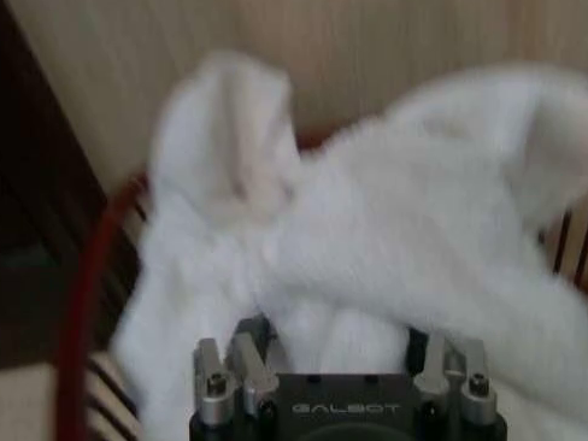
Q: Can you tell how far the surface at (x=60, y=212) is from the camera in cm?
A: 34.8 cm
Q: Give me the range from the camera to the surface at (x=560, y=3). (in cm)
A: 26.8 cm
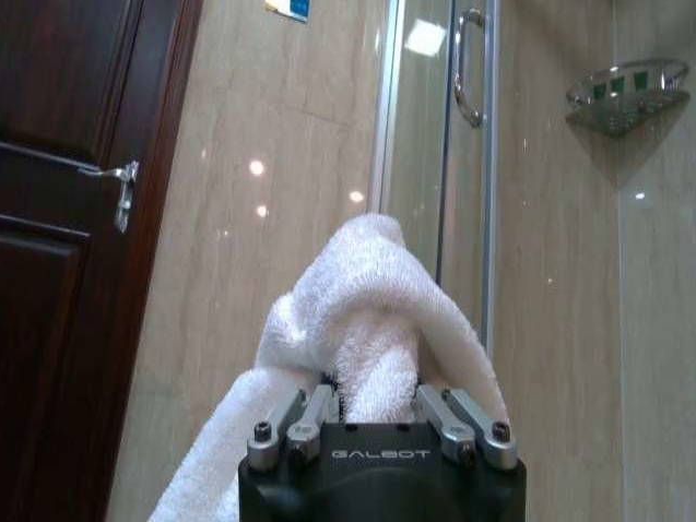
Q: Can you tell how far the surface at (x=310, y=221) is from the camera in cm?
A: 94.6 cm
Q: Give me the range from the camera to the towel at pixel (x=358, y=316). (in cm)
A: 18.5 cm
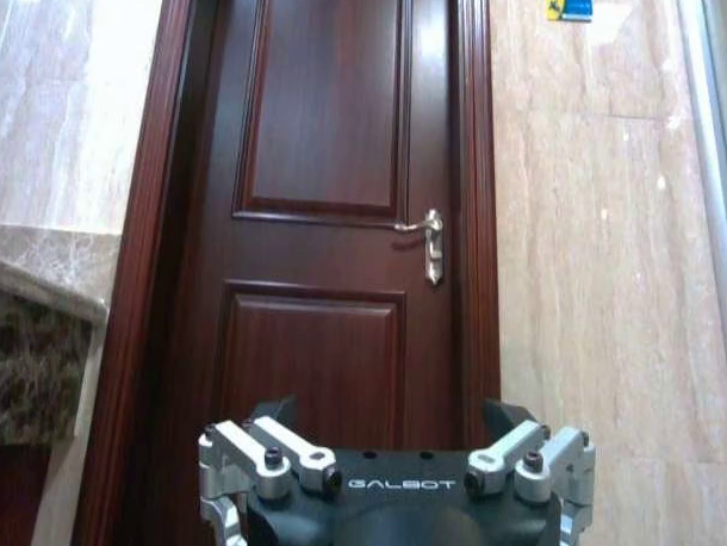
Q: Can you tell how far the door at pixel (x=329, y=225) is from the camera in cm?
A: 99.7 cm
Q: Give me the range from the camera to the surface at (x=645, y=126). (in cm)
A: 94.5 cm
